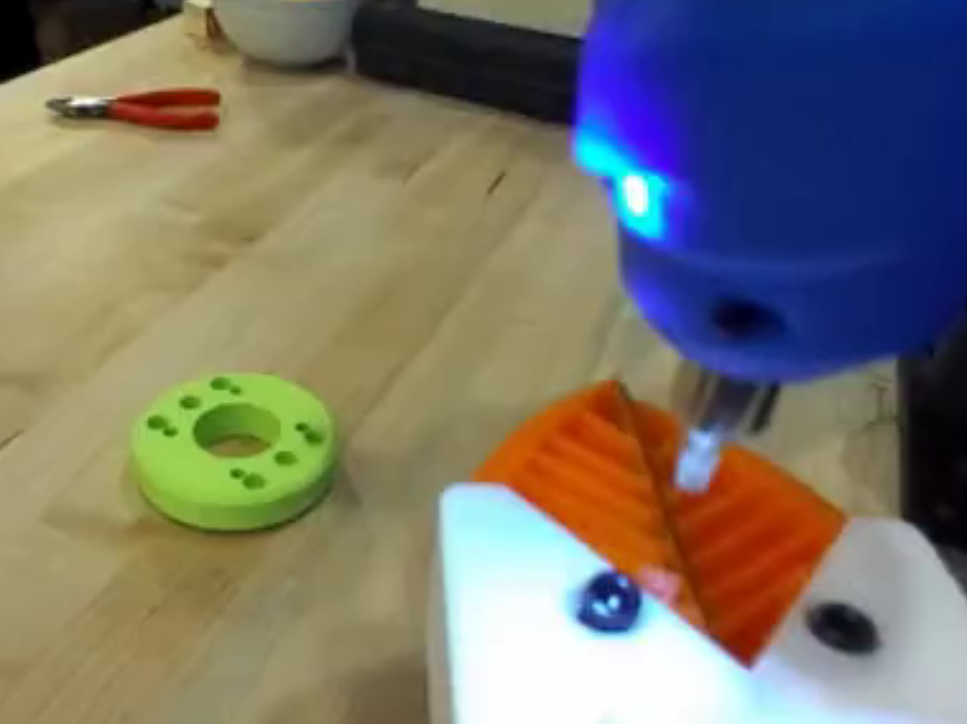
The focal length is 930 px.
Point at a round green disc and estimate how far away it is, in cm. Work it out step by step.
Pixel: (236, 432)
Edge pixels: (131, 451), (335, 451)
Span in the image = 335 - 131 = 204 px
Real span: about 8.5 cm
Distance = focal length * real span / span in the image = 930 * 8.5 / 204 = 38.8 cm
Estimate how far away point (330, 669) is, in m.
0.331
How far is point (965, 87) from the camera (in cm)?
6.2
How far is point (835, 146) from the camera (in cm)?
6.7
